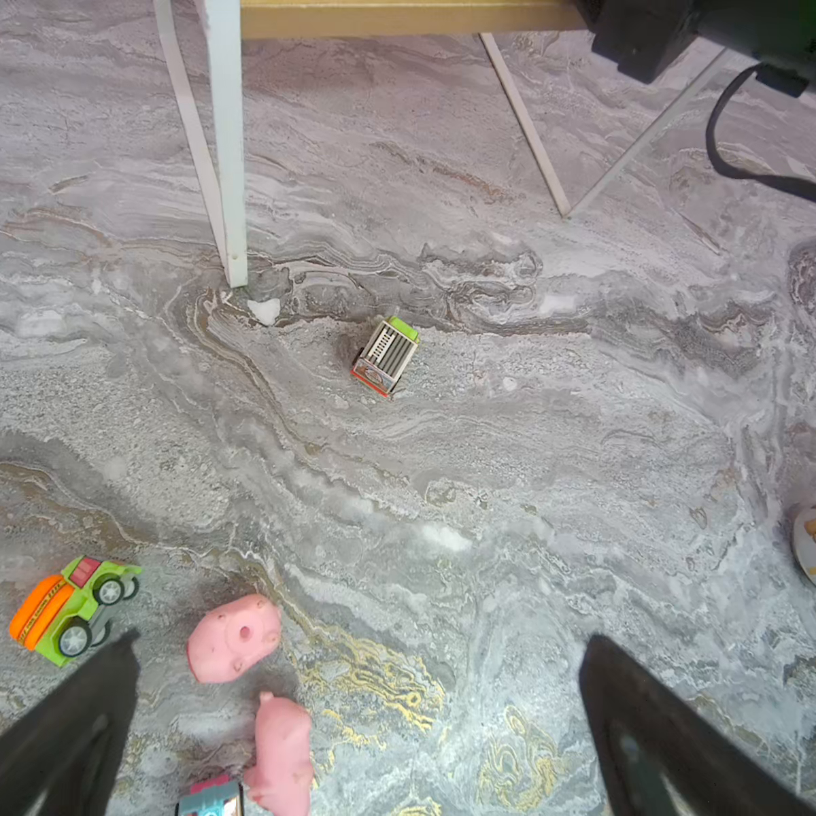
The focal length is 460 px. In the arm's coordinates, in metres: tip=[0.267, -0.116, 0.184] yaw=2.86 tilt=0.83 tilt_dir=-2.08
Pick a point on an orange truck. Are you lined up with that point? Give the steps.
Orange truck: pixel (71, 608)
Where the gripper would land if it went straight down: (284, 603)
Gap right in the picture ≈ -0.099 m
Gap up in the picture ≈ 0.000 m
Picture right, in the arm's axes = (cos(yaw), sin(yaw)) = (cos(2.86), sin(2.86)) = (-0.961, 0.278)
Picture up, in the arm's axes = (-sin(yaw), cos(yaw)) = (-0.278, -0.961)
Move = gap right × picture right + gap up × picture up = -0.099 × (-0.961, 0.278) + 0.000 × (-0.278, -0.961) = (0.095, -0.028) m
Target = tip + move = (0.267, -0.116) + (0.095, -0.028) = (0.362, -0.144) m
Length of the move = √(0.095² + (-0.028)²) = 0.099 m
Lined up (within 0.02 m)? 0.099 ≥ 0.02, so no
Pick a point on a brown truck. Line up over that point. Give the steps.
Brown truck: pixel (387, 356)
Where the gripper would land if it went straight down: (284, 603)
Gap right in the picture ≈ 0.050 m
Gap up in the picture ≈ 0.128 m
Picture right, in the arm's axes = (cos(yaw), sin(yaw)) = (cos(2.86), sin(2.86)) = (-0.961, 0.278)
Picture up, in the arm's axes = (-sin(yaw), cos(yaw)) = (-0.278, -0.961)
Move = gap right × picture right + gap up × picture up = 0.050 × (-0.961, 0.278) + 0.128 × (-0.278, -0.961) = (-0.084, -0.109) m
Target = tip + move = (0.267, -0.116) + (-0.084, -0.109) = (0.183, -0.225) m
Length of the move = √((-0.084)² + (-0.109)²) = 0.138 m
Lined up before moving (within 0.02 m)? 0.138 ≥ 0.02, so no
